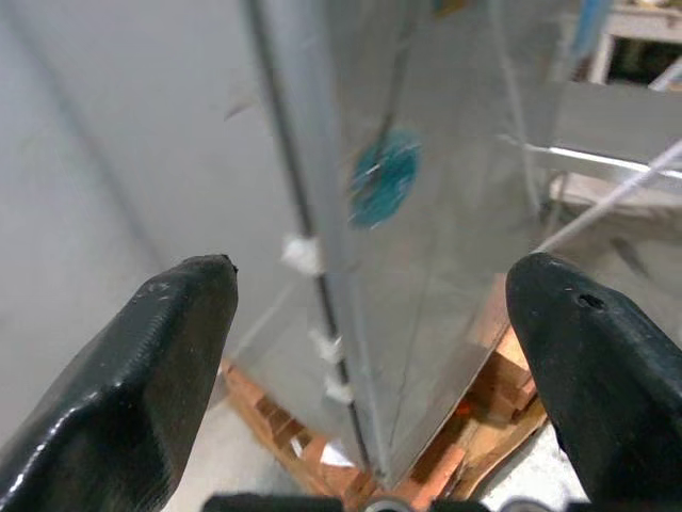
lens-to-spot at pixel (595,466) distance = 0.069 meters
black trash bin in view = no
pixel of the blue round sticker = (383,176)
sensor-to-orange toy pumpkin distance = no orange toy pumpkin in view
